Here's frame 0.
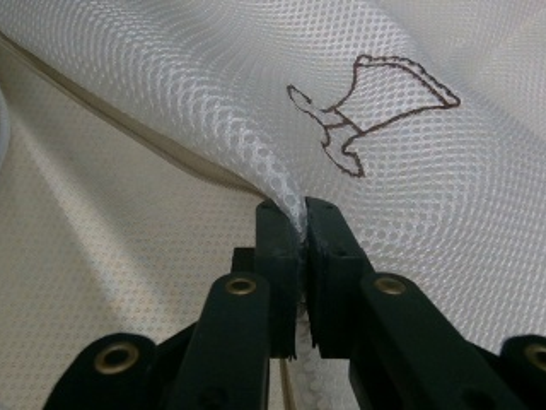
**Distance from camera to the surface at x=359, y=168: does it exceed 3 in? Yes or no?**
yes

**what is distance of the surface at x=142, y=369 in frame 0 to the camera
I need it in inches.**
2.3 in

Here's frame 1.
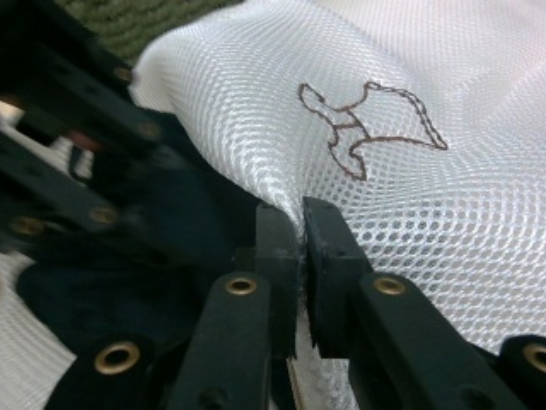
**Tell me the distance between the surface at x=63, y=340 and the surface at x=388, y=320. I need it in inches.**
5.3 in

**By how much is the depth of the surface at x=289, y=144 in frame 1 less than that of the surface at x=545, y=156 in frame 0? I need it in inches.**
1.6 in

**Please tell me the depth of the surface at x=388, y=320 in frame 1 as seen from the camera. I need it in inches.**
2.5 in

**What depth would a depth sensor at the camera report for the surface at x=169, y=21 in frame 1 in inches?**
10.4 in

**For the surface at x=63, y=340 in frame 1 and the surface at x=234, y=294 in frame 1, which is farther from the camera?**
the surface at x=63, y=340 in frame 1

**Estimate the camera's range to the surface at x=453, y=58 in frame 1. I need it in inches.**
9.8 in

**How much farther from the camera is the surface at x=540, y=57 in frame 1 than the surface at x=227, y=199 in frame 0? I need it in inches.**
3.8 in

